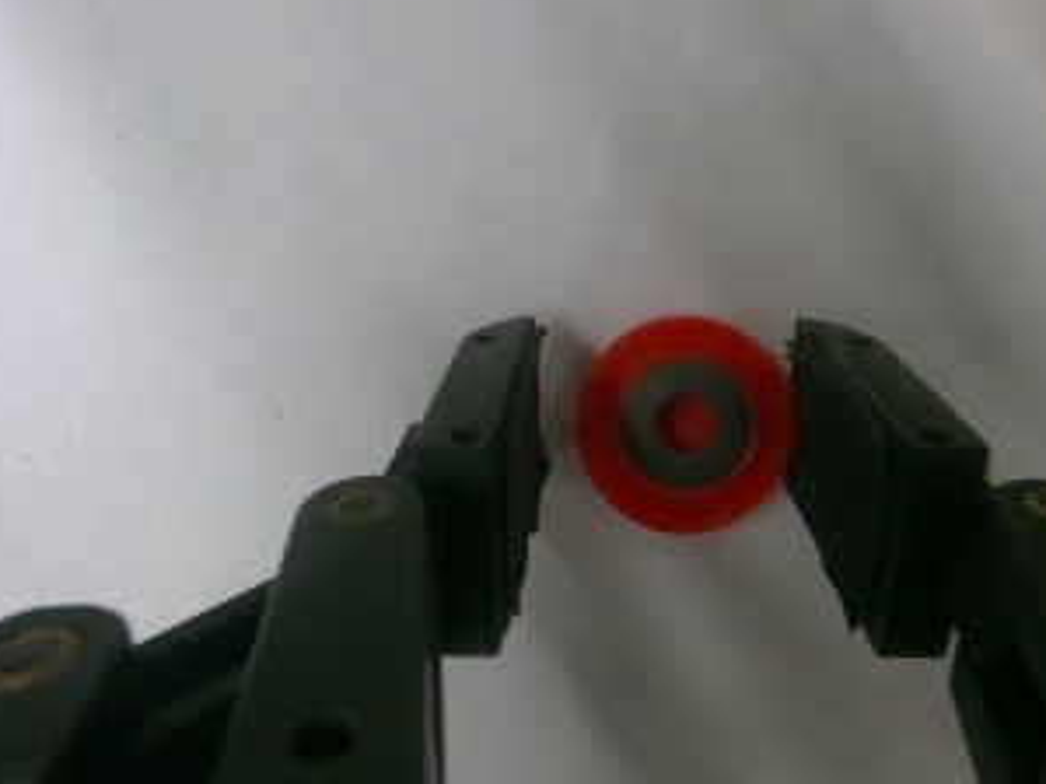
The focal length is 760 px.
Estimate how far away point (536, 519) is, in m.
0.10
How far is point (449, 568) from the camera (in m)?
0.07
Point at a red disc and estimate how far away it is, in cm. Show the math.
Position in the image: (673, 337)
Edges: (685, 316), (685, 533)
Size in pixels = 533 - 316 = 217 px
Real size ≈ 2.9 cm
Depth = focal length · real size / size in pixels = 760 · 2.9 / 217 = 10.2 cm
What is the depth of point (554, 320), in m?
0.11
